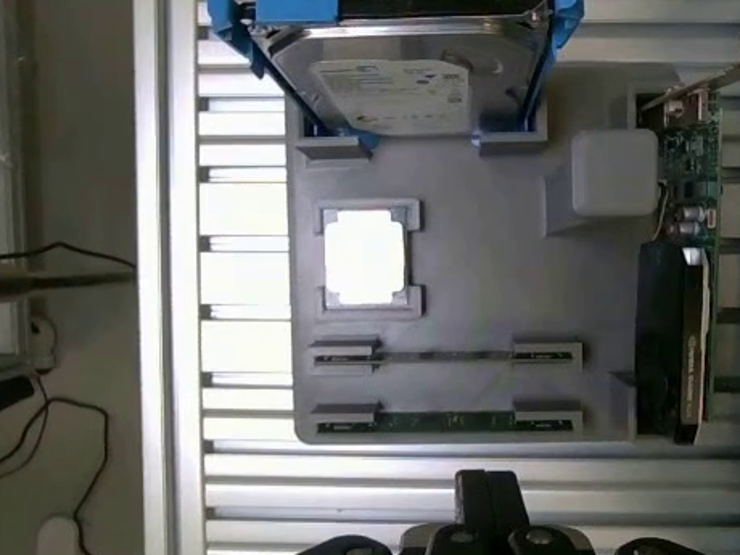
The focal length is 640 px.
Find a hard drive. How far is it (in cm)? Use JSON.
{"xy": [386, 53], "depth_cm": 22.3}
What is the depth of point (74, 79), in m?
1.189
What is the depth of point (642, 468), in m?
0.364
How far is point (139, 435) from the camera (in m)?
1.258
